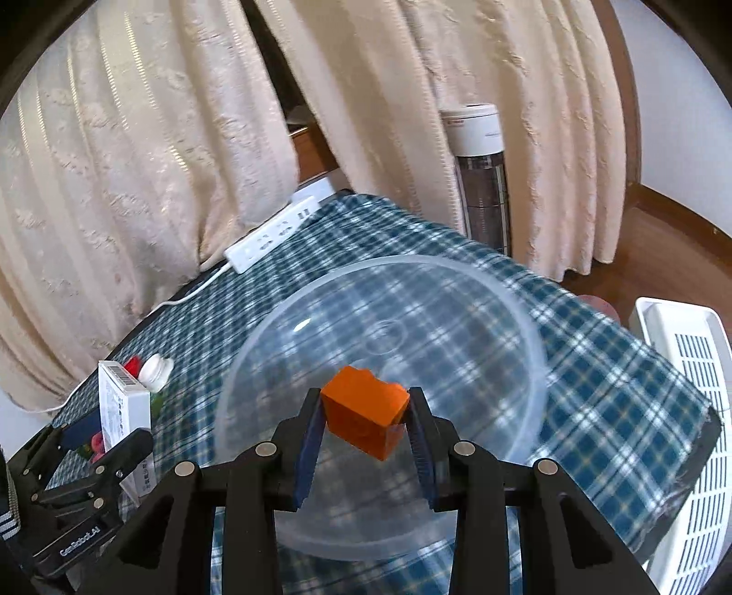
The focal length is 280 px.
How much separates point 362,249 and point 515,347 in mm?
222

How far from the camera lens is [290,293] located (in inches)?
12.79

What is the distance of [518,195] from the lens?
2.179 ft

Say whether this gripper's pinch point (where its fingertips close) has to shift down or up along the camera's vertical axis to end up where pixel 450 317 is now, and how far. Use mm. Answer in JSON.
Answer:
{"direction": "up", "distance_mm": 40}

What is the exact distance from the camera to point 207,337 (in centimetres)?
33.3

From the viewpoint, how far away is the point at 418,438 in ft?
0.293

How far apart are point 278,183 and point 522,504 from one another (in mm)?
470

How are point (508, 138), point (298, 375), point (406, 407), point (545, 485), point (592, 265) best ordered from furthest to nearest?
1. point (592, 265)
2. point (508, 138)
3. point (298, 375)
4. point (406, 407)
5. point (545, 485)

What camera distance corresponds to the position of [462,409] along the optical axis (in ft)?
0.531

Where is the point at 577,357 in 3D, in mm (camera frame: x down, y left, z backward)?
(23, -139, -149)

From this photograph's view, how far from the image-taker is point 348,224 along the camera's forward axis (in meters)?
0.411

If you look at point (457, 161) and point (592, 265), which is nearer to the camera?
point (457, 161)

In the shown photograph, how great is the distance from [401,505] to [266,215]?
0.443 metres

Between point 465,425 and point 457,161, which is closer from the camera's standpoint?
point 465,425

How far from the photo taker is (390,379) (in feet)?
0.644

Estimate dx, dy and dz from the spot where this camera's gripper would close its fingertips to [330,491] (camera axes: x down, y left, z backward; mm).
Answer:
(68, 25, -22)

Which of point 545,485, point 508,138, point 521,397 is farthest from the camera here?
point 508,138

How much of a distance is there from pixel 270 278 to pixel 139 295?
0.355 metres

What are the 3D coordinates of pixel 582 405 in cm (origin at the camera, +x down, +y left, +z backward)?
(4.9, -12.8, -12.8)

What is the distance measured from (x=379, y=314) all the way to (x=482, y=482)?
19.3 cm

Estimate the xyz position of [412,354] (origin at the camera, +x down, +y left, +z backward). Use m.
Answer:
(0.023, -0.033, -0.205)

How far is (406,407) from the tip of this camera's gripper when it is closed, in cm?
2.5

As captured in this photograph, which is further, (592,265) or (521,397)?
(592,265)

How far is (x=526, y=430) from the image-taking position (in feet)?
0.359

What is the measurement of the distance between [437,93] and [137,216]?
59.6cm

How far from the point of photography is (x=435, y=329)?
213 millimetres

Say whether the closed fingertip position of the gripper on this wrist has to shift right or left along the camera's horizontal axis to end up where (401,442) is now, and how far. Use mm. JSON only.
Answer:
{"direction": "right", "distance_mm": 20}
